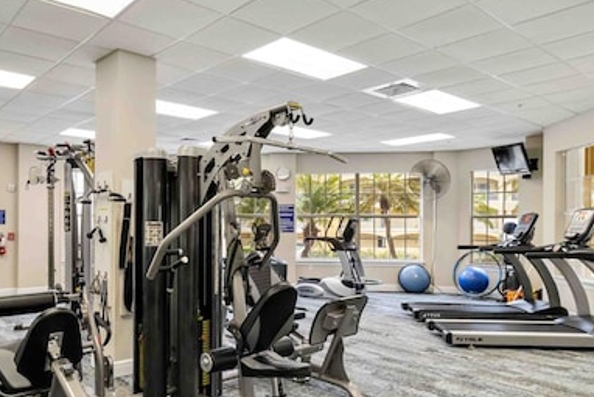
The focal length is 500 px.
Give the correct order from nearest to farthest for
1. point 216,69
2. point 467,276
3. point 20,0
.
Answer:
1. point 20,0
2. point 216,69
3. point 467,276

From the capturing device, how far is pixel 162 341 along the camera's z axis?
3.25 m

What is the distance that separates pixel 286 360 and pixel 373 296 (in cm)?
647

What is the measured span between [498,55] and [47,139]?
6.72m

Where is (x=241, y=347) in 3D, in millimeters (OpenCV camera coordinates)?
(-313, 839, 2743)

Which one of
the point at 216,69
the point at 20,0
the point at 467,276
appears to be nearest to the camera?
the point at 20,0

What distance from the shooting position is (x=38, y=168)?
4.47 metres

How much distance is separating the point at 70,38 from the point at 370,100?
349 centimetres

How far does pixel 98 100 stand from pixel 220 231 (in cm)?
195

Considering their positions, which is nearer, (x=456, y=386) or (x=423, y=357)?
(x=456, y=386)

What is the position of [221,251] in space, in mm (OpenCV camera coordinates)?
(-526, 367, 3404)

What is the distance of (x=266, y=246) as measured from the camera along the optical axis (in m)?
3.00

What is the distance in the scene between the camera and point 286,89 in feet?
18.1

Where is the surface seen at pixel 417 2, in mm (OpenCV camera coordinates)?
(778, -1295, 3615)

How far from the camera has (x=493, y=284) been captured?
9748 mm

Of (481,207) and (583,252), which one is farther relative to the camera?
(481,207)

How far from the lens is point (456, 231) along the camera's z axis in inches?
402

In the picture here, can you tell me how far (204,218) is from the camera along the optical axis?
3.44m

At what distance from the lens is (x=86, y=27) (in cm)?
370

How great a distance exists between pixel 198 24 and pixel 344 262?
4.87 m

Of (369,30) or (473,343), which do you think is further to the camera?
(473,343)

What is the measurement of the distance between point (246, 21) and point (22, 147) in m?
6.34

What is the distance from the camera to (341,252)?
26.3 feet
